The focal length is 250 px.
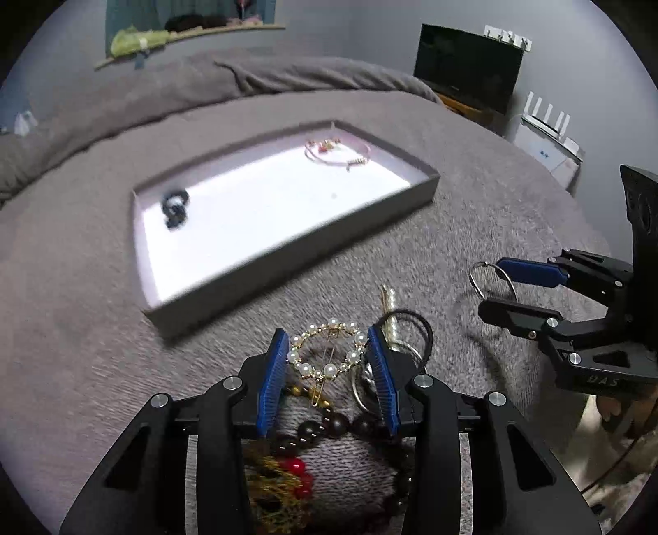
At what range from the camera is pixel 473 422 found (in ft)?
0.200

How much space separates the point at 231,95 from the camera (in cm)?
52.1

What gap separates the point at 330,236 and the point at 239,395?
0.133 meters

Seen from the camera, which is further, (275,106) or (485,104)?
(485,104)

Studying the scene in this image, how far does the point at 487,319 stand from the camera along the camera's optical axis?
0.430ft

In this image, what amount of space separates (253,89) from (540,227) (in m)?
0.721

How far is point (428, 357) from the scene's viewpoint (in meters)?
0.143

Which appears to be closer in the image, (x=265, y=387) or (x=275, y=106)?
(x=265, y=387)

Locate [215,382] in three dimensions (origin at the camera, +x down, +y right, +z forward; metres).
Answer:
(0.066, -0.068, 0.130)

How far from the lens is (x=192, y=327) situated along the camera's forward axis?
0.152 m

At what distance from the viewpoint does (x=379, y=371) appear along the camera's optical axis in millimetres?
90

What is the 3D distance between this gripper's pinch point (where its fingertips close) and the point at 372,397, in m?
0.045

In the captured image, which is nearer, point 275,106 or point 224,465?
point 224,465

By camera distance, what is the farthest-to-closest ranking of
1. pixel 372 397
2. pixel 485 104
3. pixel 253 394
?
pixel 485 104 > pixel 372 397 > pixel 253 394

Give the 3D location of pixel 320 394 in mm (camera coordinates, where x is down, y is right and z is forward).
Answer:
(67, -4, 127)

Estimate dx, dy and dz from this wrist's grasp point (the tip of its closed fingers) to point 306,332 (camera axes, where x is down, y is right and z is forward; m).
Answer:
(-0.003, -0.011, 0.001)

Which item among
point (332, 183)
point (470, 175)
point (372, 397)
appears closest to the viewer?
point (372, 397)

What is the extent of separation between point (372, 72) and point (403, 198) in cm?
75.3

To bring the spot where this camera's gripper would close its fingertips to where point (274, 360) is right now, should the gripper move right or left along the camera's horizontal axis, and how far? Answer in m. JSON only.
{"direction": "left", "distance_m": 0.021}

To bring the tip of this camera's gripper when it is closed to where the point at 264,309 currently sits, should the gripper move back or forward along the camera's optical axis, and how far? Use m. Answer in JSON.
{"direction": "forward", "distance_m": 0.035}

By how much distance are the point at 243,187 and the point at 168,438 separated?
0.848 feet

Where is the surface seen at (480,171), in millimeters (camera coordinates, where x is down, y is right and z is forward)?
(-166, 250, 341)

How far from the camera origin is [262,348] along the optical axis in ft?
0.484

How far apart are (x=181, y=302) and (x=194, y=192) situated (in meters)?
0.175

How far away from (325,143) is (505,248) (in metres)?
0.273

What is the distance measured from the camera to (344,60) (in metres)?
0.628

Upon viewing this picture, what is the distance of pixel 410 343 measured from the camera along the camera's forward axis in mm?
153
